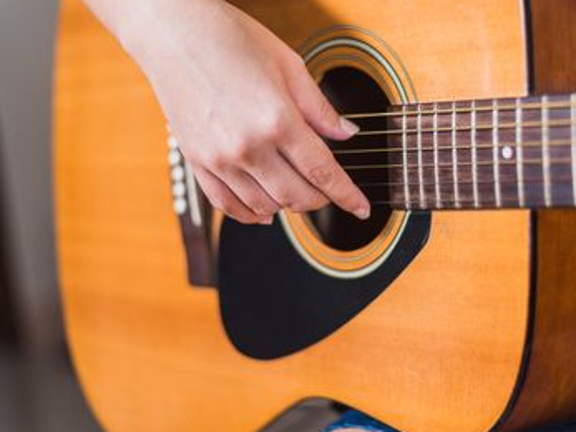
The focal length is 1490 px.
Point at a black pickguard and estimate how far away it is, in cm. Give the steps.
Position in the image: (294, 288)
Edges: (221, 303), (425, 241)
Apparent span = √((425 − 221)² + (303 − 241)²) = 213 px
Actual span ≈ 12.8 cm
Distance from the camera = focal length × actual span / apparent span = 1490 × 12.8 / 213 = 89.5 cm
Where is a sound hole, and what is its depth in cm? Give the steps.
Position in the image: (357, 163)
Edges: (352, 250), (359, 72)
Apparent span = √((359 − 352)² + (250 − 72)²) = 178 px
Actual span ≈ 10.3 cm
Distance from the camera = focal length × actual span / apparent span = 1490 × 10.3 / 178 = 86.2 cm
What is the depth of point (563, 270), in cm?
76.1
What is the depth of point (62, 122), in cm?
108.0
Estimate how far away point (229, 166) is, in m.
0.812
